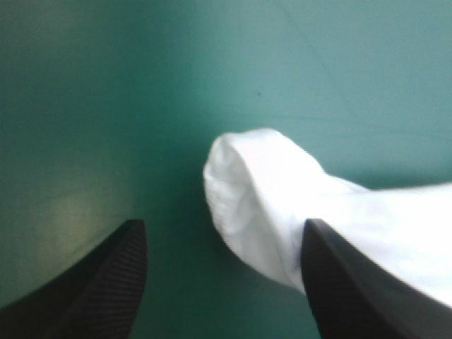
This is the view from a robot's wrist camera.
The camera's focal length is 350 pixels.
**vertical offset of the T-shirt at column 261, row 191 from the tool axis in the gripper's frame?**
up: 1.3 centimeters

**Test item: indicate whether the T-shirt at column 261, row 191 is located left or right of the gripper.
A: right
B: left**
A

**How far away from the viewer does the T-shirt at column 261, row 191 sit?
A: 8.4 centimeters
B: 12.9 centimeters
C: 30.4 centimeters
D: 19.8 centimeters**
B

